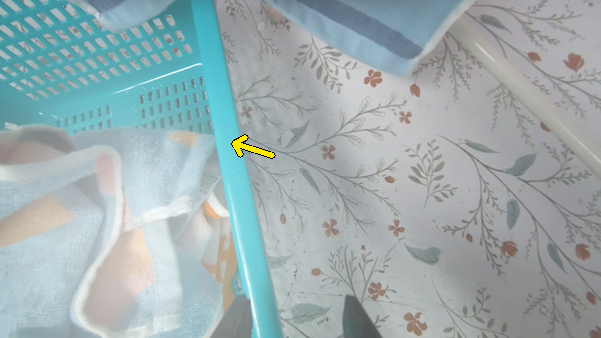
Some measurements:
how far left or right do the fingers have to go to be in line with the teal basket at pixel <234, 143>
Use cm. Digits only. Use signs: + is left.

3.1

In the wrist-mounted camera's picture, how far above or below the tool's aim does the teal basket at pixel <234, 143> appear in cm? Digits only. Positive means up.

4.3

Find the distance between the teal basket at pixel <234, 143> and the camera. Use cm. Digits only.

12.4

